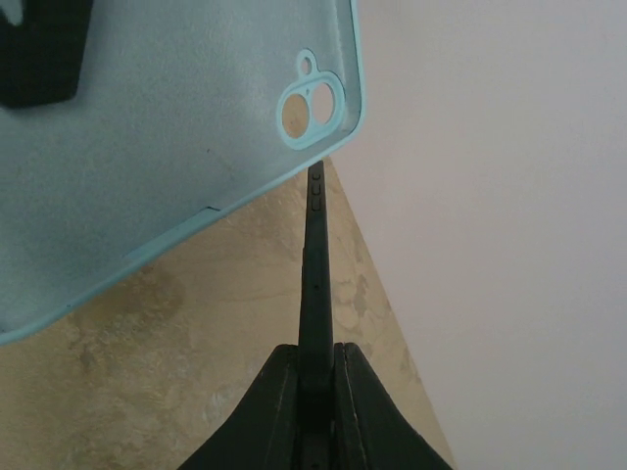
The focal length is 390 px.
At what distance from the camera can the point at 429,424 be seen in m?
0.48

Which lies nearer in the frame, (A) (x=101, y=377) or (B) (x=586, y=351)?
(A) (x=101, y=377)

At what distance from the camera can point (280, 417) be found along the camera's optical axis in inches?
2.45

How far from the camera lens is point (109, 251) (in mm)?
98

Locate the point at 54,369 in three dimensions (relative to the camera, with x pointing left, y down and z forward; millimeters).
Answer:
(104, 55, 153)

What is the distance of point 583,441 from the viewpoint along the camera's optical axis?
0.43m

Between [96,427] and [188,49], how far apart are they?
0.511ft

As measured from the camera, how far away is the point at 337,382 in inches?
2.96

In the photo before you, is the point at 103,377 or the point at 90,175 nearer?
the point at 90,175

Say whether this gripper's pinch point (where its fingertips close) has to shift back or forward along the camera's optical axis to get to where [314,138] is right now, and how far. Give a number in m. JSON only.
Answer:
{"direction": "forward", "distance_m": 0.056}

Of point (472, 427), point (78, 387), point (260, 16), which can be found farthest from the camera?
point (472, 427)

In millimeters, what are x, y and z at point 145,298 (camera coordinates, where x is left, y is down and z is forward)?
(85, 33, 193)

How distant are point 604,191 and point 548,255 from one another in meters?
0.07

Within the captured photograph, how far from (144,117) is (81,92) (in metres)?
0.01

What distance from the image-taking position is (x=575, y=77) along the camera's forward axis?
30.0cm

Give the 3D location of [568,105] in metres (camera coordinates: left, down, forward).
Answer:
(-0.208, -0.104, 0.309)

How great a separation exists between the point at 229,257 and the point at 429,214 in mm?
230

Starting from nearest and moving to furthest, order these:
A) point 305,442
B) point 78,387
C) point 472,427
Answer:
point 305,442, point 78,387, point 472,427

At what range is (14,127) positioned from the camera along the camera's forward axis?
7.8 cm

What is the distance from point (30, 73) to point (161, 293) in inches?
5.65

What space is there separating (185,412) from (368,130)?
29.7cm

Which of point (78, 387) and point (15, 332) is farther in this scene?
point (78, 387)

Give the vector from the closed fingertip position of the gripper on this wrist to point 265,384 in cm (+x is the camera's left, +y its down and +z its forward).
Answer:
(1.0, -0.5, -2.5)

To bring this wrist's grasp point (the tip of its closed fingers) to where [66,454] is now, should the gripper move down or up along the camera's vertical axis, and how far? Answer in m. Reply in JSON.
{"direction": "down", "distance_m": 0.054}

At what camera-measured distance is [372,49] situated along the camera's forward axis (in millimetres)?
352

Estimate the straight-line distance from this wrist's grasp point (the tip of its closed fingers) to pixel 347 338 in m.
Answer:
0.27

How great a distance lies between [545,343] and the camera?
0.40 meters
